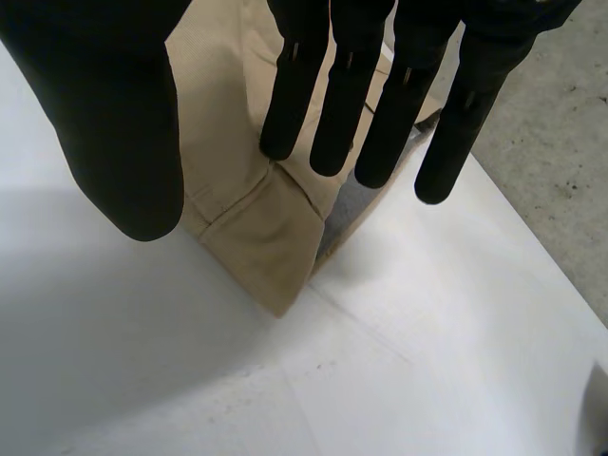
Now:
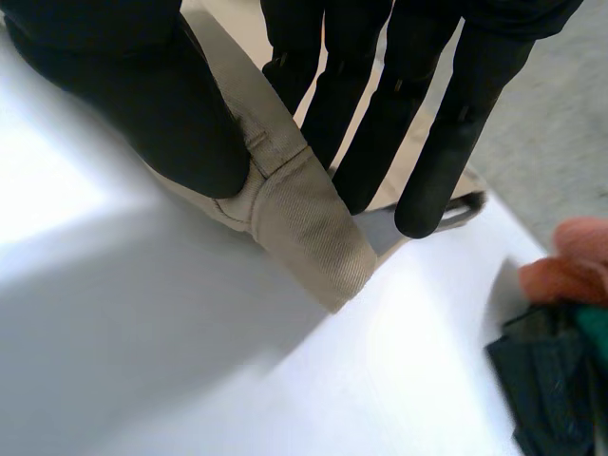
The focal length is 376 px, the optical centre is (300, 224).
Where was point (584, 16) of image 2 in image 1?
out of view
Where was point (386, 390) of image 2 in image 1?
out of view
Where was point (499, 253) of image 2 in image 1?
[586, 356]
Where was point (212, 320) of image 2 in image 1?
[268, 385]
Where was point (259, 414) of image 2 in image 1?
out of view
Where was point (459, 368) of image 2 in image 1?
out of view
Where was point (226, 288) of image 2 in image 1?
[288, 346]
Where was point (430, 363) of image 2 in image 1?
out of view
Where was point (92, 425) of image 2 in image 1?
out of view
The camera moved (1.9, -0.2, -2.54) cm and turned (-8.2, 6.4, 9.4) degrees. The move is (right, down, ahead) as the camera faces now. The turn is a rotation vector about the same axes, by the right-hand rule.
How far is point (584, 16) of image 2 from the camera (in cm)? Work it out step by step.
In image 1: out of view, so can't triangulate
Depth by eye ≈ 47.5 cm
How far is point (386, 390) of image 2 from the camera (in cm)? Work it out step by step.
In image 1: out of view, so can't triangulate
Depth by eye ≈ 19.1 cm
